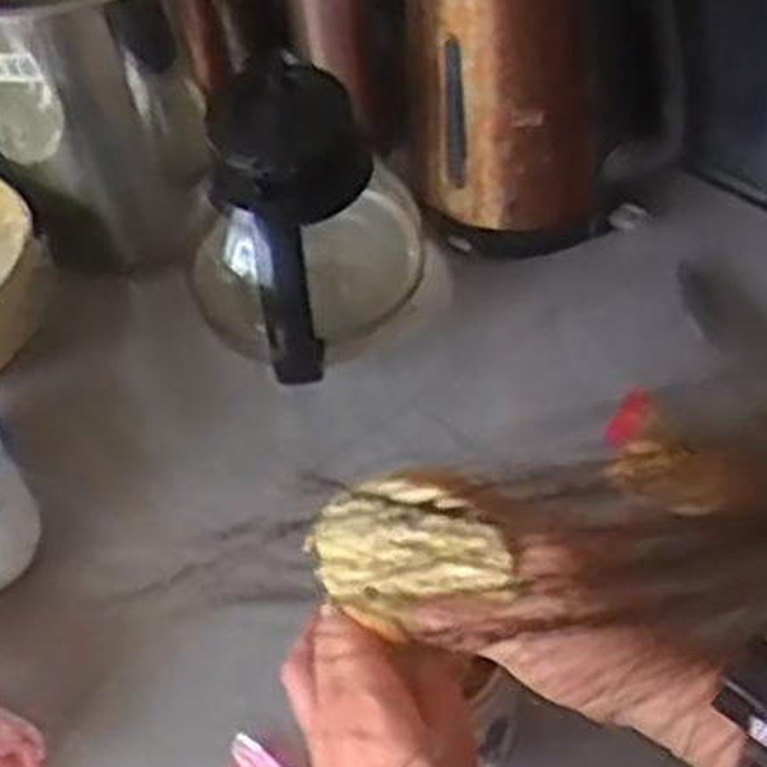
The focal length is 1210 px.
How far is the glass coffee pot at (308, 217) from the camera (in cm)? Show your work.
Opposite edges: (282, 52), (282, 384)
True size: about 20.4 cm
Size in pixels = 384 - 52 = 332 px
Distance from the camera = focal length * true size / size in pixels = 1210 * 20.4 / 332 = 74.3 cm
